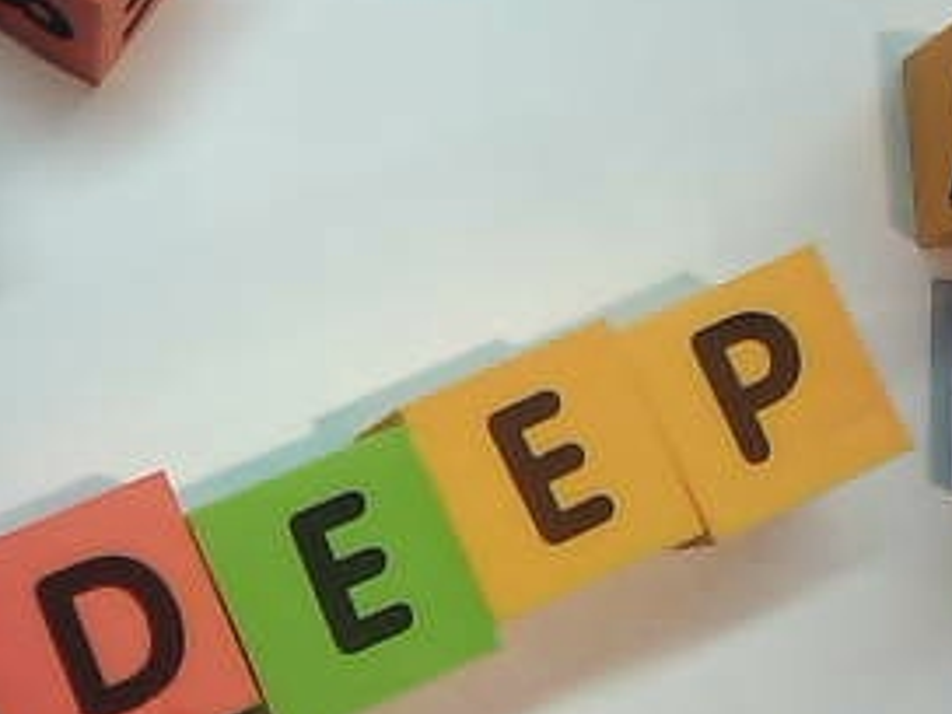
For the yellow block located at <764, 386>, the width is 4.7cm.
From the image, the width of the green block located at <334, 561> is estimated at 4.8cm.
